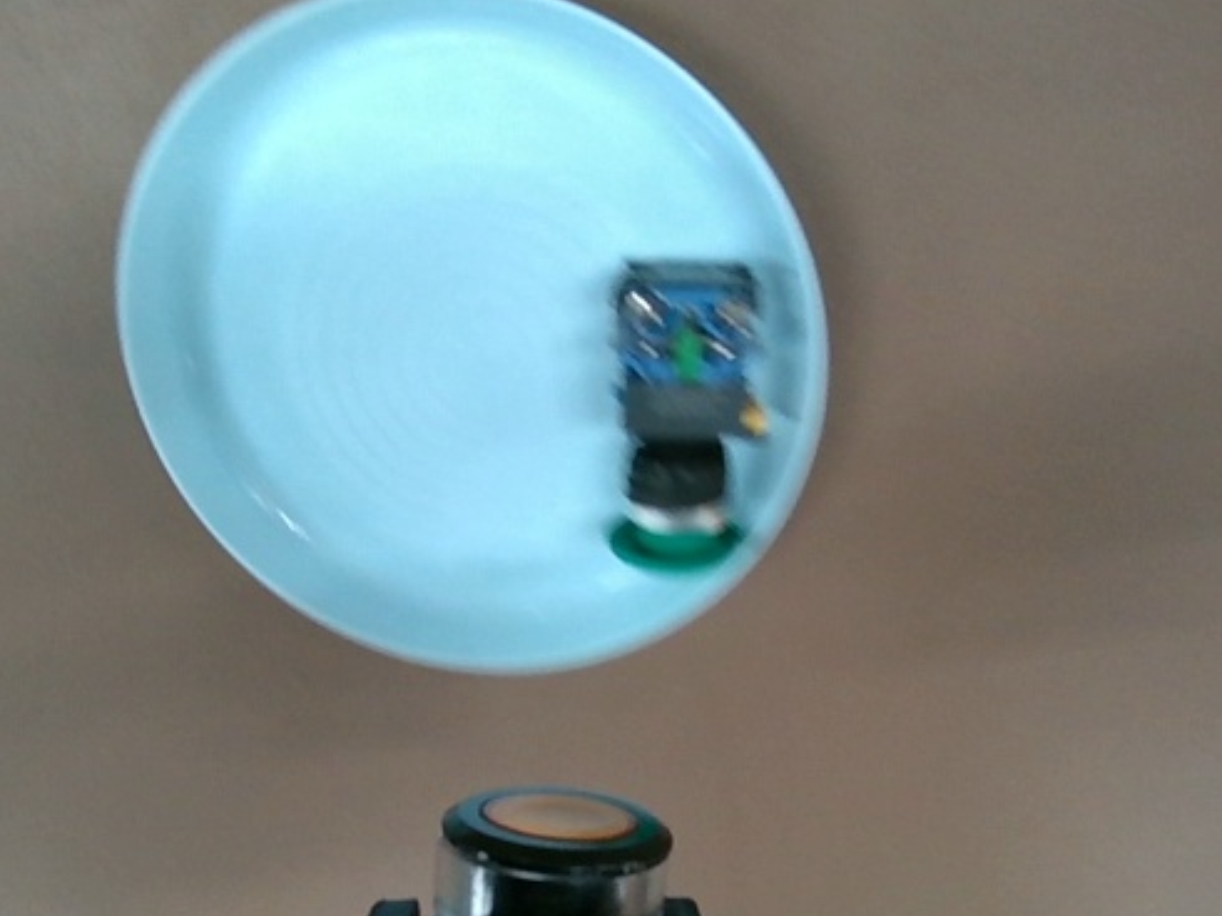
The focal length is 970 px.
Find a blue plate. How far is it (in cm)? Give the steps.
Pixel: (396, 197)
Edge pixels: (120, 326), (825, 326)
Apparent size = 825 - 120 = 705 px
Actual size: about 18.3 cm
Distance = focal length * actual size / apparent size = 970 * 18.3 / 705 = 25.2 cm
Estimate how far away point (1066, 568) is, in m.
0.291
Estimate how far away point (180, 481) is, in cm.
27.5
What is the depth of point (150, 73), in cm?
23.8
